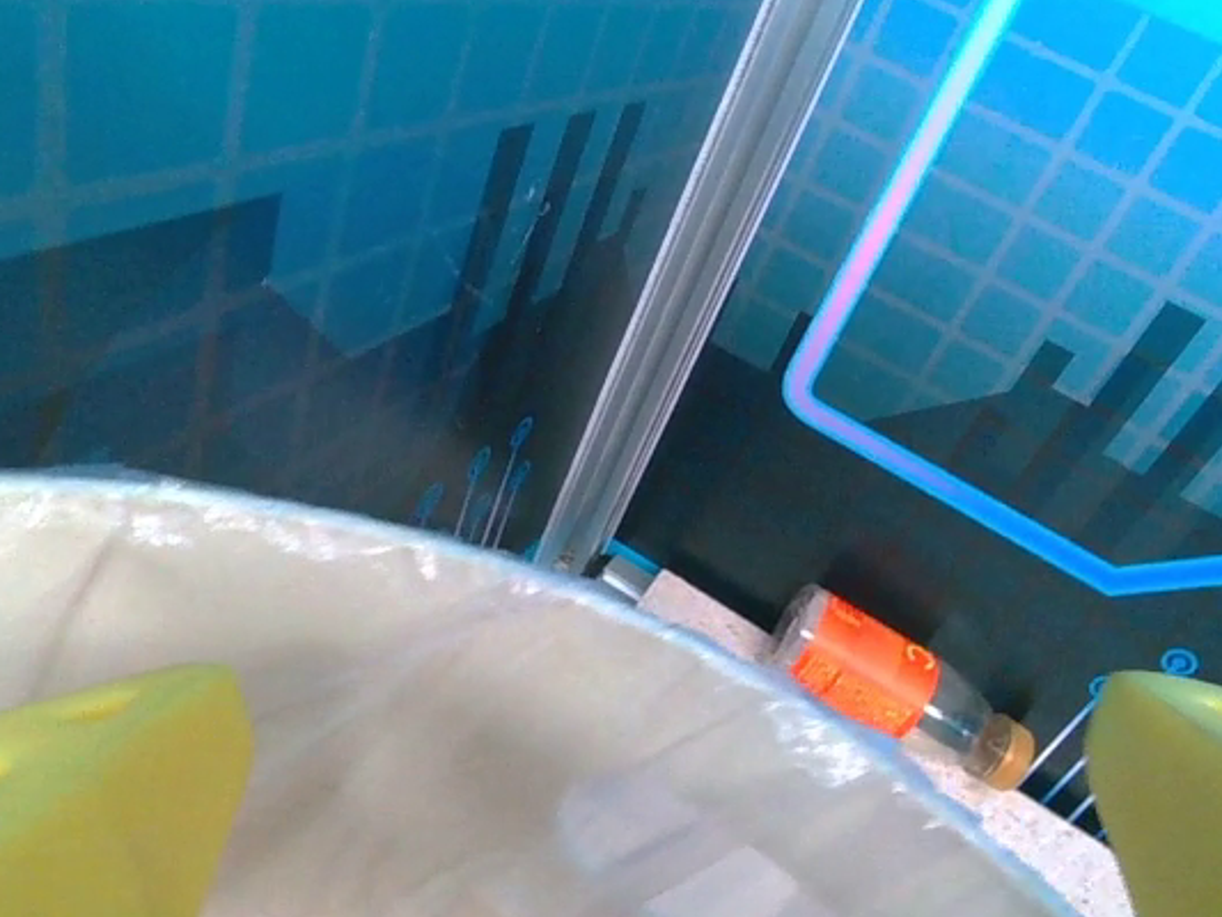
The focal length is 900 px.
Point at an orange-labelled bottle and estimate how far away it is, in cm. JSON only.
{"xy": [854, 663], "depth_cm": 50.7}
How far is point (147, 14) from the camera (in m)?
0.147
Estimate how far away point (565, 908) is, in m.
0.146
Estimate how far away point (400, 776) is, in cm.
14.0
